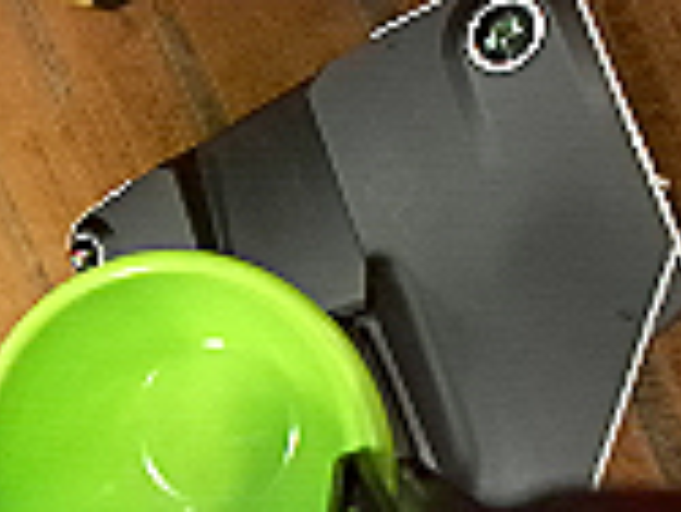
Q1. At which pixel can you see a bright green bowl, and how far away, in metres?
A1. (177,400), 0.161 metres

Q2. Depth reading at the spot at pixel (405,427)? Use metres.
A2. 0.418 metres

